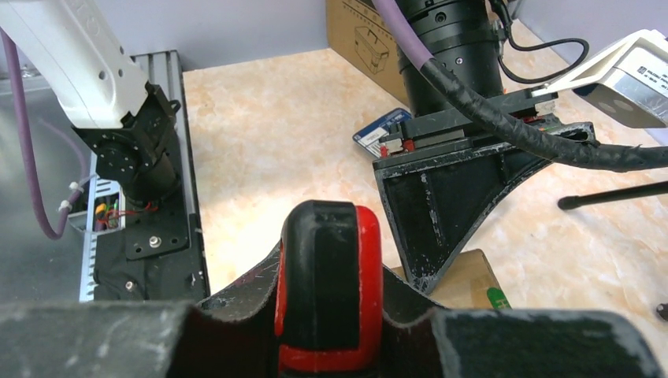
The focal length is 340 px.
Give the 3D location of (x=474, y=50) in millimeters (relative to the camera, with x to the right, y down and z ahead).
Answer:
(78, -78, 188)

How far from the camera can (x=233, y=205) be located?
443 mm

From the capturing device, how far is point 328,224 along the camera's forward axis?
0.071m

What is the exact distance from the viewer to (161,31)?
0.588m

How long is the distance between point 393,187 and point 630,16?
0.667 meters

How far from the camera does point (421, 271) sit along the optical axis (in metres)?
0.195

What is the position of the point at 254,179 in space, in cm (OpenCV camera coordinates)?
(-11.0, -1.6, 46.8)

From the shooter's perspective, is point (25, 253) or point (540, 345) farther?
point (25, 253)

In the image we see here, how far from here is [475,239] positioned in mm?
428

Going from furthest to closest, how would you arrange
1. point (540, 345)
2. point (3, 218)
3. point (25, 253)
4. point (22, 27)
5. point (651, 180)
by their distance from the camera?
point (651, 180) → point (3, 218) → point (25, 253) → point (22, 27) → point (540, 345)

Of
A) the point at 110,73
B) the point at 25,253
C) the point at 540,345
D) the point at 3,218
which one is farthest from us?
the point at 3,218

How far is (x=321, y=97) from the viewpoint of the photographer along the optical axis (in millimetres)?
568

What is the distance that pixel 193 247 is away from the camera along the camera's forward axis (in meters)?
0.406

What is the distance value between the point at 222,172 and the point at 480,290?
370 mm

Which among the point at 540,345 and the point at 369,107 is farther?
the point at 369,107

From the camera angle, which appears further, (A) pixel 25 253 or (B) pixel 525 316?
(A) pixel 25 253

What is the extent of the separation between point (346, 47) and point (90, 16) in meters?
0.419

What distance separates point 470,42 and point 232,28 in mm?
556

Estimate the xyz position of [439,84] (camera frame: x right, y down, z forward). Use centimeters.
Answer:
(3.9, -4.0, 12.6)

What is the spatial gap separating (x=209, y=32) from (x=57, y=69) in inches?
15.58

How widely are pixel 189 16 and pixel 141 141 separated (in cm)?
36.5

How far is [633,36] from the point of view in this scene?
16.2 centimetres

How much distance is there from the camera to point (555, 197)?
1.544 feet
